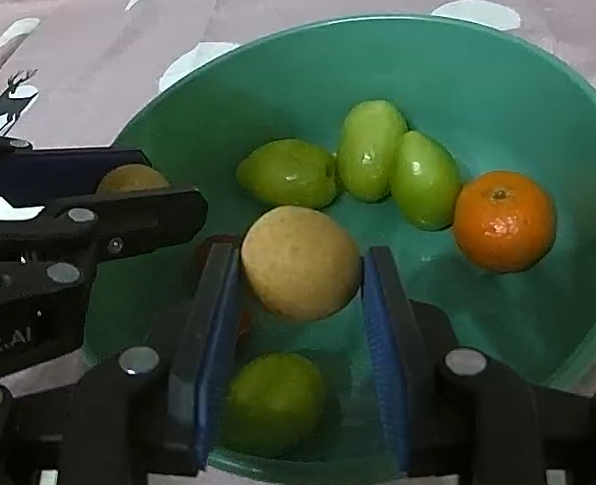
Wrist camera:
Operator: please estimate depth for the point at (330, 383)
Reply in plain English.
Robot: The depth is 0.210 m.
Operator: If you stretched a string from the point at (294, 336) straight to the point at (506, 296), how long would it be? Reply in plain English.
Robot: Estimated: 0.092 m.
Operator: How far from the point at (4, 295) is the point at (575, 118)? Reply in plain English.
Robot: Roughly 0.191 m in a straight line.
